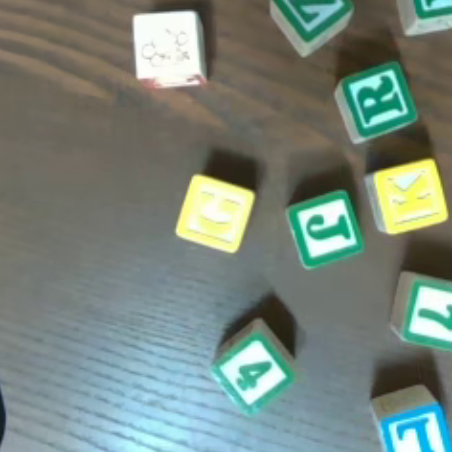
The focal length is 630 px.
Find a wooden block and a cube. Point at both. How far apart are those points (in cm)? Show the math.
Wooden block: pixel (431, 311), depth ≈ 29.1 cm
Cube: pixel (410, 418), depth ≈ 28.9 cm
Gap across the image ≈ 5.1 cm
Depth gap = 29.1 - 28.9 = 0.2 cm
Straight-line distance = √(gap across the image² + depth gap²) = √(5.1² + 0.2²) = 5.1 cm
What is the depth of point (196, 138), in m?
0.320
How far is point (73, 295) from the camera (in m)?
0.315
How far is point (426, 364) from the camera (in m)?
0.320
